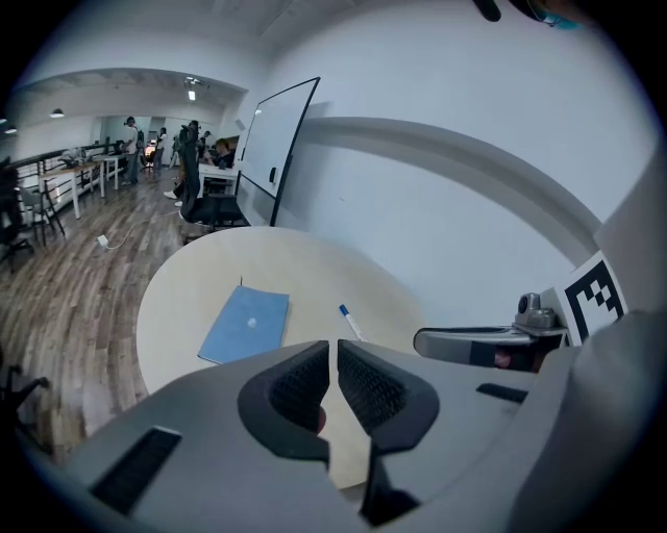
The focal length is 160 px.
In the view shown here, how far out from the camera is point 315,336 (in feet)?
1.263

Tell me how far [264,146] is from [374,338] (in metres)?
1.711

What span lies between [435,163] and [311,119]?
1.059 m

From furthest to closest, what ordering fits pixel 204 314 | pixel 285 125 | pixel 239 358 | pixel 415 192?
pixel 285 125
pixel 415 192
pixel 204 314
pixel 239 358

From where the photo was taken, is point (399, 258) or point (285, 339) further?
point (399, 258)

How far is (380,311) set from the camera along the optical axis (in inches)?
22.67

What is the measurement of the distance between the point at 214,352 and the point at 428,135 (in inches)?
47.97

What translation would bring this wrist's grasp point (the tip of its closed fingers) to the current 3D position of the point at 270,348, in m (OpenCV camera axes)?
(-0.146, 0.134, 0.201)

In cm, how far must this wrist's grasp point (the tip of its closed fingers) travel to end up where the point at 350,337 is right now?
35.2

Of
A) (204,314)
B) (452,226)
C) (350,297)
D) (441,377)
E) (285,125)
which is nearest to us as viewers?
(441,377)

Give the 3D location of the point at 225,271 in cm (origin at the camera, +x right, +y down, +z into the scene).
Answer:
(-34.7, 2.3, 45.3)

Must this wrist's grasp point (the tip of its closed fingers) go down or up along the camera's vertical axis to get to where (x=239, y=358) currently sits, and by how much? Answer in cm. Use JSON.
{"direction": "down", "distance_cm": 14.1}

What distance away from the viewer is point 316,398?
0.082 m

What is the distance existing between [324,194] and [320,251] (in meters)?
0.628

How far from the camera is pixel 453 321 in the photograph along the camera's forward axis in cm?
68.2

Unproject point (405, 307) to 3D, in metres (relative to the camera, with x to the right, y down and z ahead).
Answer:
(0.329, 0.197, 0.660)

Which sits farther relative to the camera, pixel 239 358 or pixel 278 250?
pixel 278 250

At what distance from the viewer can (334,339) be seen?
0.399 meters

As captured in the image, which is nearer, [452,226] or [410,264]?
[452,226]

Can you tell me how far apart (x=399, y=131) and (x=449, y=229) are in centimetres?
66.4

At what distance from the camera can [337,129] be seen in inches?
41.61

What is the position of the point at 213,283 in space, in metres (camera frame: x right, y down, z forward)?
(-0.349, 0.057, 0.393)

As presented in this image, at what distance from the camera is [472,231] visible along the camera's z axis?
0.602m

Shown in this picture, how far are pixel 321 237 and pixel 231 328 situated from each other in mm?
780

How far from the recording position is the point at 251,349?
0.294 meters

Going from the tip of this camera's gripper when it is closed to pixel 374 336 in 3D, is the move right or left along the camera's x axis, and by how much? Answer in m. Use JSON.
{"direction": "right", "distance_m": 0.121}

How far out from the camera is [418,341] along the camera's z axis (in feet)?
0.443
